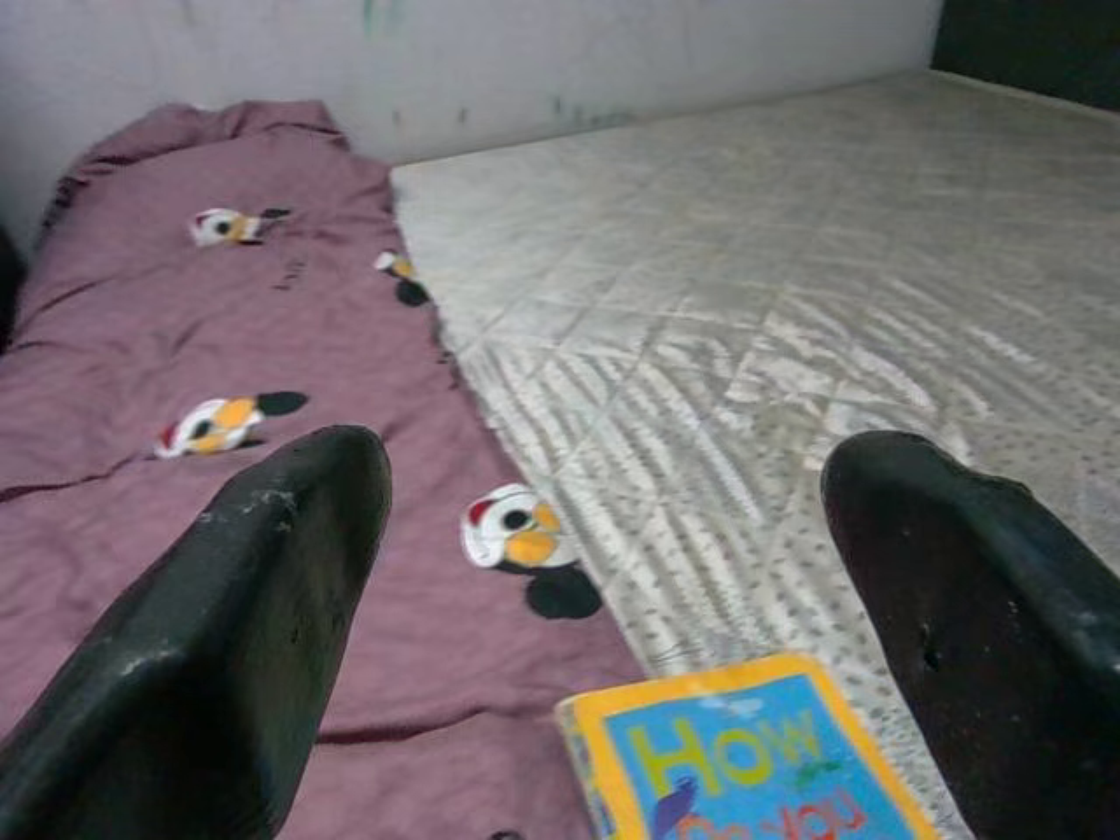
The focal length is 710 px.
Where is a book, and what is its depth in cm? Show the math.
Location: (753, 751)
Edge pixels: (567, 747), (875, 747)
Size in the image = 875 - 567 = 308 px
True size ≈ 17.0 cm
Depth = focal length × true size / size in the image = 710 × 17.0 / 308 = 39.2 cm
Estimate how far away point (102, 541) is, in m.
0.537
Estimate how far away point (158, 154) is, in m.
1.077
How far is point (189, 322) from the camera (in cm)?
80.3
